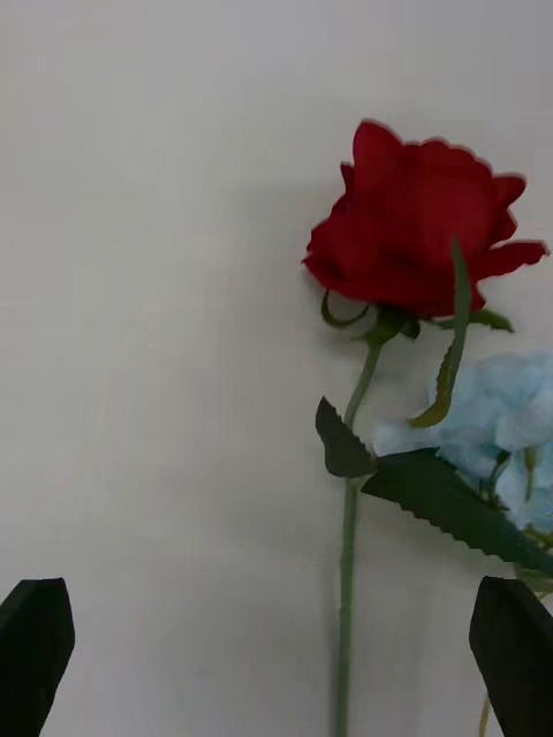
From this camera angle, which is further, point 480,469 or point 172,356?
point 172,356

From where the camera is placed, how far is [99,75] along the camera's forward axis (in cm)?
20.5

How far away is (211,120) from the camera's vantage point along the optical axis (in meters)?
0.210

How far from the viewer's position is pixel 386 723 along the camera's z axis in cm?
24.2

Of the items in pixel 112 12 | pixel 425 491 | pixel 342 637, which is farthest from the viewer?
pixel 342 637

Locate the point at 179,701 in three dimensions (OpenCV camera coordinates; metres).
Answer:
(-0.049, 0.174, 0.233)

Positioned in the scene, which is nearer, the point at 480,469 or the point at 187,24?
the point at 480,469

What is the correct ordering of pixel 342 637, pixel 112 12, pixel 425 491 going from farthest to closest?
pixel 342 637, pixel 112 12, pixel 425 491

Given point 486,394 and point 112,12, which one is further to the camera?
point 112,12

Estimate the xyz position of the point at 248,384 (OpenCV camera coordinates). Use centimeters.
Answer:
(-1.3, 0.8, 22.1)

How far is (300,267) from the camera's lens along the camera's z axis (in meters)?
0.218

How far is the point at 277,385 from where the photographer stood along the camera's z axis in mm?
222

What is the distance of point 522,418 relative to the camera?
0.155m

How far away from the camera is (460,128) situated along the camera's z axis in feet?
0.713

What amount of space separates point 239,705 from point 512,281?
261 millimetres

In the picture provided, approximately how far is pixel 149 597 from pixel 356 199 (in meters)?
0.211

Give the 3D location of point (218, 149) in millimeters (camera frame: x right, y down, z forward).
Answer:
(-26, -103, 211)

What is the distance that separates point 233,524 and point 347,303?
12.4 cm

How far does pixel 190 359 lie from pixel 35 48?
0.157 meters

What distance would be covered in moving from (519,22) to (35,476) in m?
0.321

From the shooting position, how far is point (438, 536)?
23.4cm

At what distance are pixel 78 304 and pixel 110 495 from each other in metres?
0.094

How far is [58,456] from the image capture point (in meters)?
0.218
